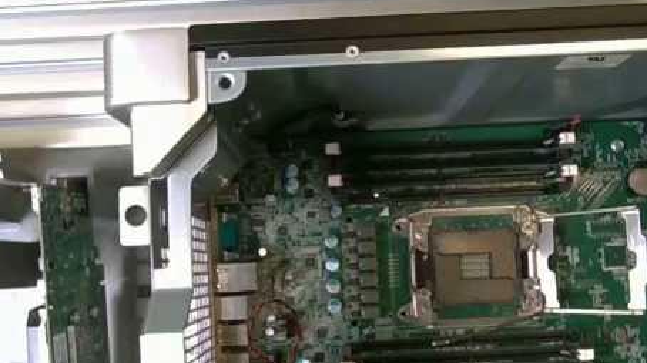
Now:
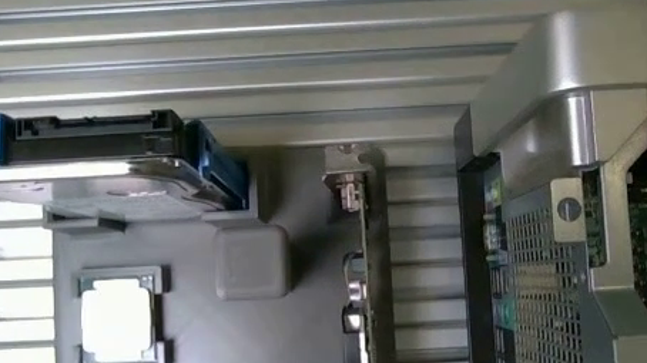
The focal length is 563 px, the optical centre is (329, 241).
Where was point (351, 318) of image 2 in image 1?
[40, 312]
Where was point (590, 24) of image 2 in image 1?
[133, 45]
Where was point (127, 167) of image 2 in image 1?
out of view
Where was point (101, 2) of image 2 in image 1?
out of view
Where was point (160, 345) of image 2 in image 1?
out of view
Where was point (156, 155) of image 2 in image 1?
out of view
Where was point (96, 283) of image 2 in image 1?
out of view
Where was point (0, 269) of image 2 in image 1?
out of view
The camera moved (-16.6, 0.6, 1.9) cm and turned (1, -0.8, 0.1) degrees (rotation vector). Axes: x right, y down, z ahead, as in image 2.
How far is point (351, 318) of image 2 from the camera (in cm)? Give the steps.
In image 1: (40, 312)
Lens distortion: small
Without the rotation = (40, 312) rotated by (-1, 0.8, -0.1) degrees = (49, 322)
Parallax in x = 49 - 351 = -302 px
Pixels from centre = 49 - 329 = -280 px
Depth = (focal length × move right - pixels from centre × move ahead) / parallax = (563 × (-16.6) - (-280) × 1.9) / (-302) = (-9345.8 - (-532)) / (-302) = -8813.8 / (-302) = 29.2 cm
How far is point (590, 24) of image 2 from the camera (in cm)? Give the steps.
In image 1: (133, 45)
Lens distortion: small
Without the rotation = (133, 45) rotated by (-1, 0.8, -0.1) degrees = (143, 57)
Parallax in x = 143 - 590 = -447 px
Pixels from centre = 143 - 329 = -186 px
Depth = (focal length × move right - pixels from centre × move ahead) / parallax = (563 × (-16.6) - (-186) × 1.9) / (-447) = (-9345.8 - (-353.4)) / (-447) = -8992.4 / (-447) = 20.1 cm
